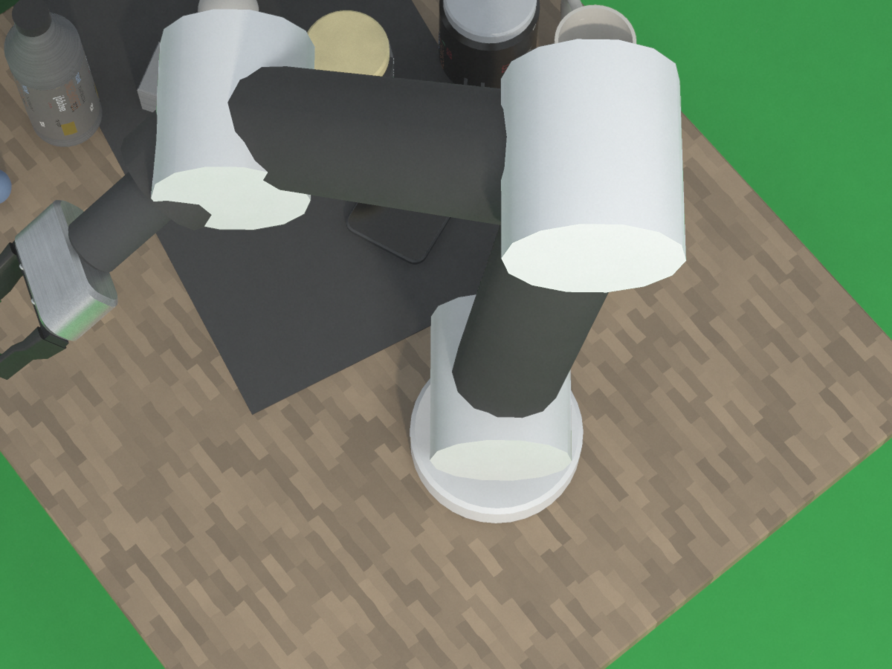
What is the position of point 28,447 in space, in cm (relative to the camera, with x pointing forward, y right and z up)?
(183.2, -35.0, -9.5)

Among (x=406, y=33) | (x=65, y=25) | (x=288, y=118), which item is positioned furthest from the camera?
(x=406, y=33)

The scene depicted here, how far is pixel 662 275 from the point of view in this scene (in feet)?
4.328

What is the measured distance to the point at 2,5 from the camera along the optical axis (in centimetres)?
240.8

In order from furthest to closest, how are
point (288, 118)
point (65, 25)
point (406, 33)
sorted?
point (406, 33)
point (65, 25)
point (288, 118)

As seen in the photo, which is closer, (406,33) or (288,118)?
(288,118)

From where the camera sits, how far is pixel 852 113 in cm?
287.5

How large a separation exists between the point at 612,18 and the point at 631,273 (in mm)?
600

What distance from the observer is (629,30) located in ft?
6.082

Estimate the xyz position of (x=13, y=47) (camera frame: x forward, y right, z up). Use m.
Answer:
(1.793, -0.355, 0.235)

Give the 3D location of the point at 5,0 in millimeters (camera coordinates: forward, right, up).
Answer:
(2404, -485, 368)

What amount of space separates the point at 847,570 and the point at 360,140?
1447 mm

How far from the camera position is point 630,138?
1.268 metres

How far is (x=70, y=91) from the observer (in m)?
1.837

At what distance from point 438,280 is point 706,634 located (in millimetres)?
912

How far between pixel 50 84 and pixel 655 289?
1.776 ft

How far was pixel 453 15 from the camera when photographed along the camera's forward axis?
1.848m

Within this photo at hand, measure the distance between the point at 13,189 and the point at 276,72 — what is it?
0.520m

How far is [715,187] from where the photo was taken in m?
1.919

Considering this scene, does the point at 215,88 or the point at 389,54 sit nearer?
the point at 215,88

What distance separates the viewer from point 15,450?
1831 mm

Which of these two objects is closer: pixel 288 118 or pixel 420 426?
pixel 288 118

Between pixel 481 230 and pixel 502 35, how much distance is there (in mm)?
172
